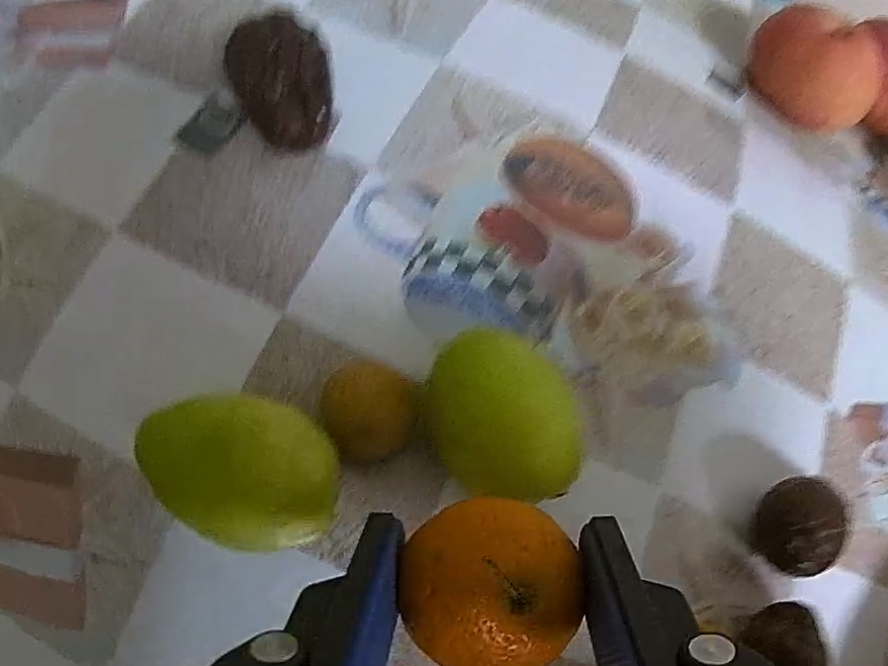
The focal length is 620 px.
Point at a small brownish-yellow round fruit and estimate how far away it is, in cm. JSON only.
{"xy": [366, 410], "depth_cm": 16.2}
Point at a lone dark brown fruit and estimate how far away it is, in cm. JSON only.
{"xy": [278, 82], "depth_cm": 18.3}
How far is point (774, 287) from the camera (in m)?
0.237
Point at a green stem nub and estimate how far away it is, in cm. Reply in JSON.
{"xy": [523, 598], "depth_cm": 10.7}
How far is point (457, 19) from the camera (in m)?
0.243
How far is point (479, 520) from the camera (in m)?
0.115
